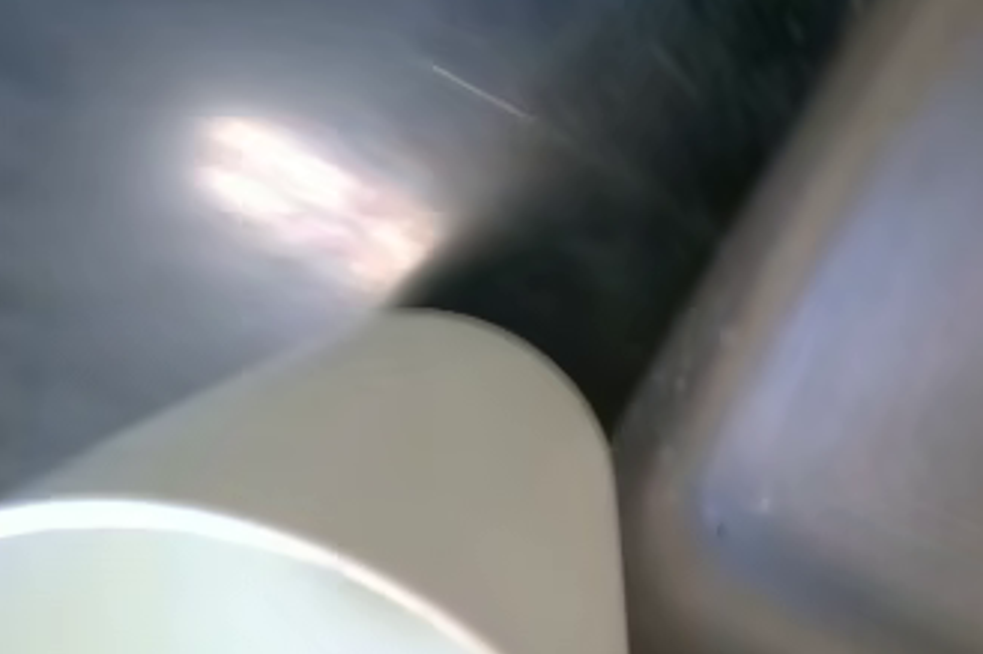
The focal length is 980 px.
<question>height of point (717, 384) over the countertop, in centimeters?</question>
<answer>Its height is 0.0 cm.</answer>
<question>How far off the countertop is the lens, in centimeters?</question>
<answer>It's 15.9 cm up.</answer>
